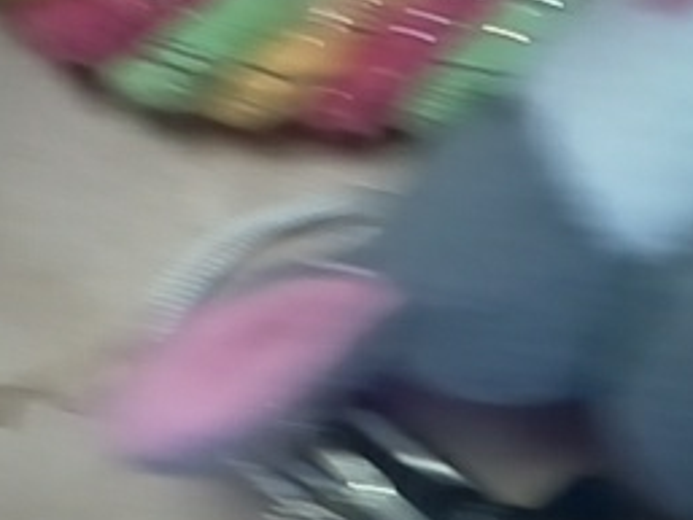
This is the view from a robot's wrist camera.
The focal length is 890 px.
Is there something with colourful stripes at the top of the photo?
Yes, there is something striped in colours at the top.
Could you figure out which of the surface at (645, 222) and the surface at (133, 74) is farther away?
The surface at (133, 74).
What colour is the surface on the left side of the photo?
The surface on the left is beige.
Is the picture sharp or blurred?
Very blurred
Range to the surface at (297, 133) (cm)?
11.5 centimetres.
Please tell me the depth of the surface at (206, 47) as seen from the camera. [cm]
10.3 centimetres.
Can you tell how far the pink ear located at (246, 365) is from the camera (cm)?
7.1 centimetres.
